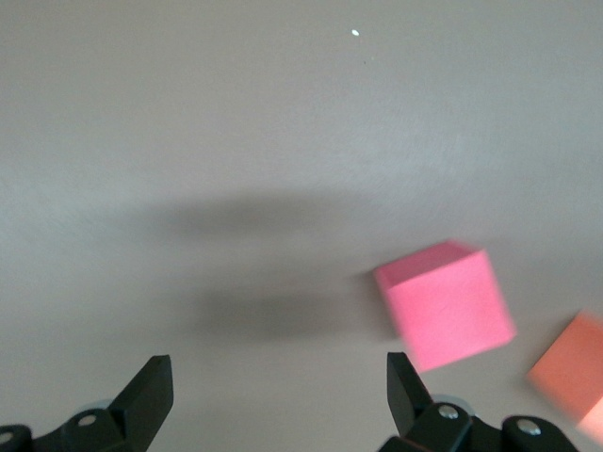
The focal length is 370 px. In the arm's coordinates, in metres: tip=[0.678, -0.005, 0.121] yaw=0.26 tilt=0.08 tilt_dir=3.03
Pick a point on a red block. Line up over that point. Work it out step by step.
Red block: pixel (446, 303)
Spot straight below the gripper: (300, 290)
Offset right in the picture ≈ 0.094 m
Offset up in the picture ≈ 0.007 m, after correcting for the viewing angle (in raw pixels, the point is below the landing spot)
Picture right, in the arm's axes = (cos(yaw), sin(yaw)) = (cos(0.26), sin(0.26)) = (0.966, 0.257)
Picture up, in the arm's axes = (-sin(yaw), cos(yaw)) = (-0.257, 0.966)
Move = offset right · picture right + offset up · picture up = 0.094 · (0.966, 0.257) + 0.007 · (-0.257, 0.966) = (0.089, 0.031) m
Goal = tip + move = (0.678, -0.005) + (0.089, 0.031) = (0.767, 0.026) m
Length of the move = √(0.089² + 0.031²) = 0.094 m
Lined up to begin with (within 0.02 m)? 0.094 ≥ 0.02, so no
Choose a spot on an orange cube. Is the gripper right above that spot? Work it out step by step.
Orange cube: pixel (571, 377)
Spot straight below the gripper: (300, 290)
Offset right in the picture ≈ 0.188 m
Offset up in the picture ≈ -0.052 m
Picture right, in the arm's axes = (cos(yaw), sin(yaw)) = (cos(0.26), sin(0.26)) = (0.966, 0.257)
Picture up, in the arm's axes = (-sin(yaw), cos(yaw)) = (-0.257, 0.966)
Move = offset right · picture right + offset up · picture up = 0.188 · (0.966, 0.257) + (-0.052) · (-0.257, 0.966) = (0.195, -0.002) m
Goal = tip + move = (0.678, -0.005) + (0.195, -0.002) = (0.873, -0.007) m
Length of the move = √(0.195² + (-0.002)²) = 0.195 m
Lined up (within 0.02 m)? 0.195 ≥ 0.02, so no
